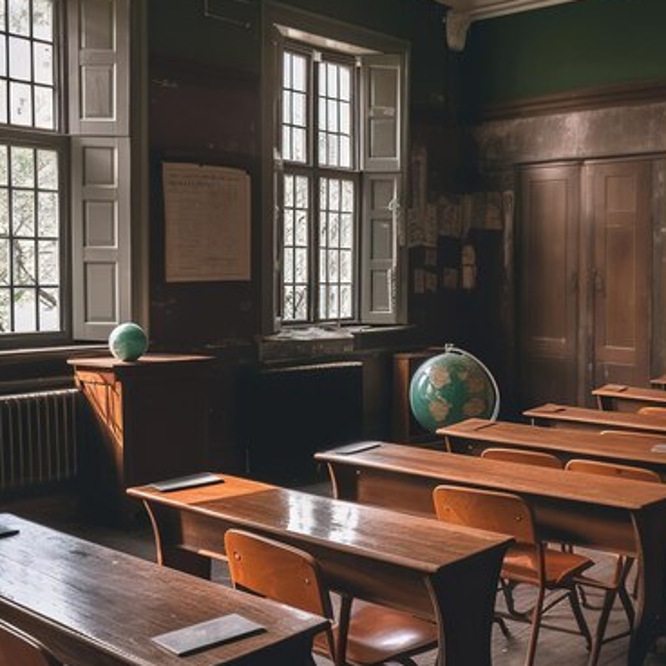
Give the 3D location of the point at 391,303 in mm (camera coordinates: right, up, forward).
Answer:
(520, 263, 8445)

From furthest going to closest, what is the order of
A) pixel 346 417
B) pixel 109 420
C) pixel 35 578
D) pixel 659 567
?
pixel 346 417
pixel 109 420
pixel 659 567
pixel 35 578

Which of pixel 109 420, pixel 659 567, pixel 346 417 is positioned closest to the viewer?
pixel 659 567

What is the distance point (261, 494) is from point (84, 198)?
3.38 meters

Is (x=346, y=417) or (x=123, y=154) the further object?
(x=346, y=417)

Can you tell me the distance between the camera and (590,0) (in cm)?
810

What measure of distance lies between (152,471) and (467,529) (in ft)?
10.5

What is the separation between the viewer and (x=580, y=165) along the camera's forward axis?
26.9ft

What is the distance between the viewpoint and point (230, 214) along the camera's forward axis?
22.9ft

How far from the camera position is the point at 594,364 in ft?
26.9

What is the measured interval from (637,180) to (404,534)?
557 centimetres

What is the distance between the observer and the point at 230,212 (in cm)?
697

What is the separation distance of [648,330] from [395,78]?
3.08m

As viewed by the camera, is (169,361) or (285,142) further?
(285,142)

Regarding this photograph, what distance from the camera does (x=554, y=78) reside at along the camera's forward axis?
8.35 metres

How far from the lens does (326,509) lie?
3527mm

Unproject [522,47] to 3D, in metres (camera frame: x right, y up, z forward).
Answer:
(1.71, 2.58, 8.58)

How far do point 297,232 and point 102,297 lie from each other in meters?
1.98

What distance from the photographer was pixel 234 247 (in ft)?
23.0

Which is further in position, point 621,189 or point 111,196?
point 621,189

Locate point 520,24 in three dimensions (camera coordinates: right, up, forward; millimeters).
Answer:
(1697, 2799, 8595)

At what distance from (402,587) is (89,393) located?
3424mm

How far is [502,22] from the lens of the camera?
8.73 meters
